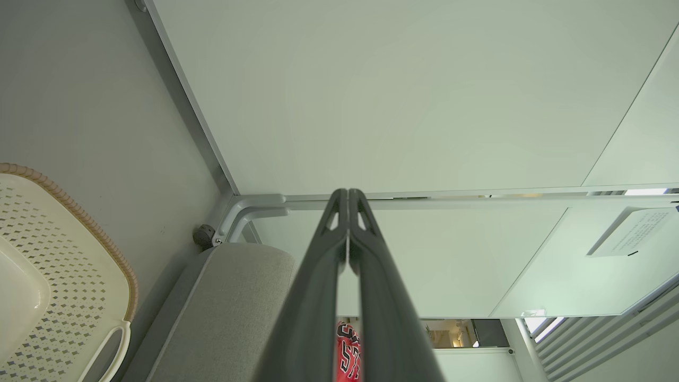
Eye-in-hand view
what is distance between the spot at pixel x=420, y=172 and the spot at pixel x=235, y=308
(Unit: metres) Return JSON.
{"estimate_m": 0.619}
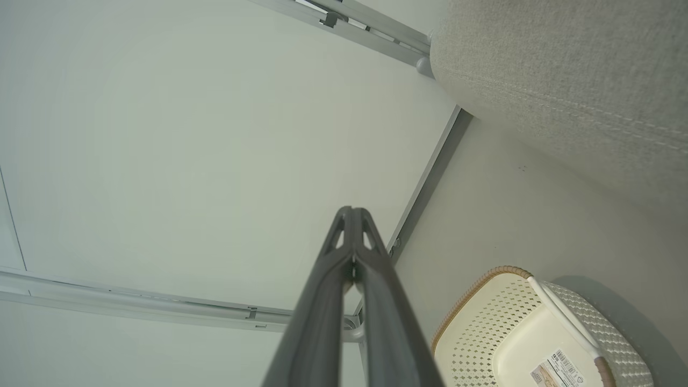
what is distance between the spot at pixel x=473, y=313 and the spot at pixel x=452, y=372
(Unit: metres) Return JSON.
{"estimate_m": 0.130}
